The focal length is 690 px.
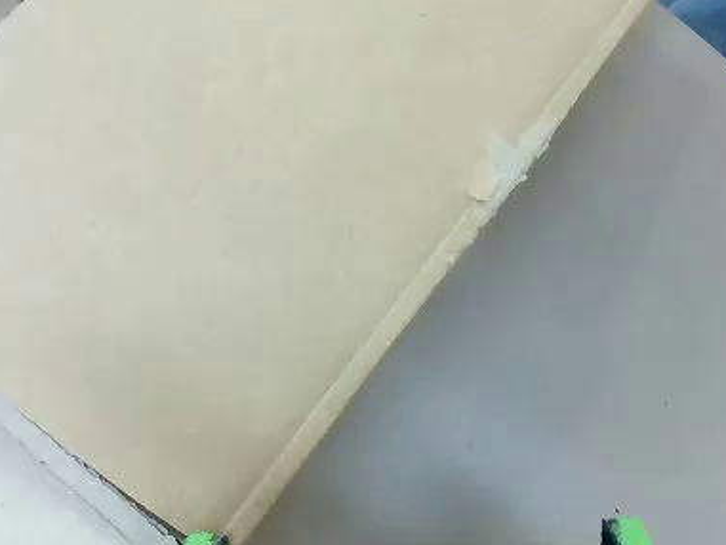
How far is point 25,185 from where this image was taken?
165 millimetres

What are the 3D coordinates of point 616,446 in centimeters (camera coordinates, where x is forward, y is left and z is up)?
(27.6, -10.8, -7.3)

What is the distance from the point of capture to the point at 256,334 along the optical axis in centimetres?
16.7

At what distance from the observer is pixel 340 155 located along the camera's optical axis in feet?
0.592

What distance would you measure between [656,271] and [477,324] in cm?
8.8

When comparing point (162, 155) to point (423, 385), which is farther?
point (423, 385)

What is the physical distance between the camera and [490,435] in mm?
277

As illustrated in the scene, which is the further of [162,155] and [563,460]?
[563,460]

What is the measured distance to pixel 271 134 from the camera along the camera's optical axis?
0.178 m

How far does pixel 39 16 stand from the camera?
0.579ft

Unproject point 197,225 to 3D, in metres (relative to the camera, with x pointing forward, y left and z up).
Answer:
(0.170, 0.041, 0.012)

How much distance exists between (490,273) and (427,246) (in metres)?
0.121

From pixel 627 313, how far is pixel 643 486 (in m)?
0.076

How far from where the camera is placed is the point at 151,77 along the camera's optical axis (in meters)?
0.177

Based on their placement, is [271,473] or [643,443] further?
[643,443]

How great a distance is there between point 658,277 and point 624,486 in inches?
3.73

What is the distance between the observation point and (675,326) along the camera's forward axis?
289 millimetres

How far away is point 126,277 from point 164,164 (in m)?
0.030

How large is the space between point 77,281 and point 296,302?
5.5 cm

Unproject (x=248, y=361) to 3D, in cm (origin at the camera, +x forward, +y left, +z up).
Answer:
(16.6, 2.8, -2.1)

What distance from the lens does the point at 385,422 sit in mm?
277
